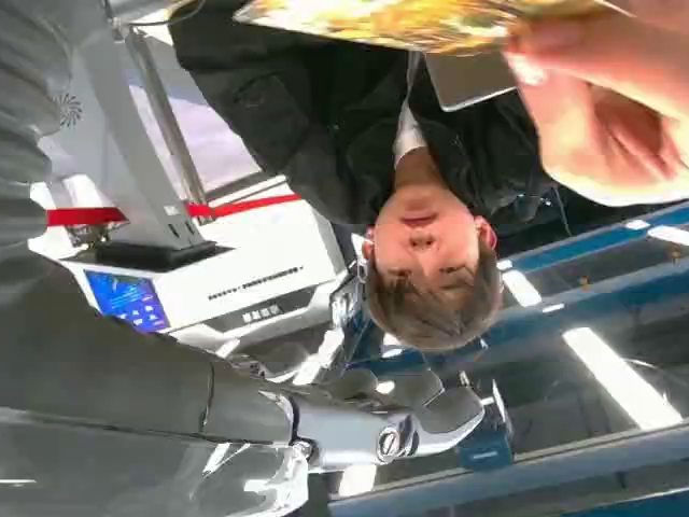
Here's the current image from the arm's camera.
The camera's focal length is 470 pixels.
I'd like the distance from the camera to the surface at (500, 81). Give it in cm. Its depth is about 27.9 centimetres.
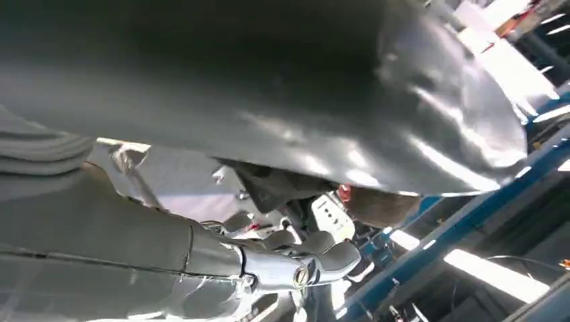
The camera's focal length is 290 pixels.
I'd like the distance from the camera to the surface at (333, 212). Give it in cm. Its depth is about 201.4 centimetres.
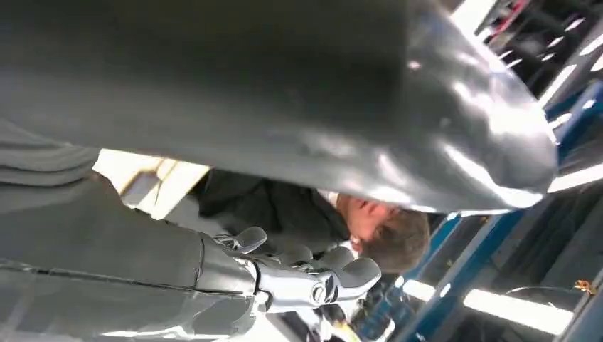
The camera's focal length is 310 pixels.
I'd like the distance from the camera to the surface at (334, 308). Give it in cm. Its depth is about 195.4 centimetres.
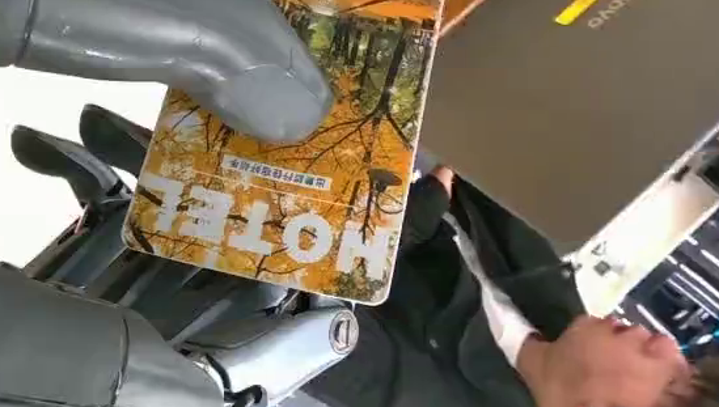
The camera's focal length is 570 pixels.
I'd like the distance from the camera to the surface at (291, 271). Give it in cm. Its depth is about 12.0 centimetres.
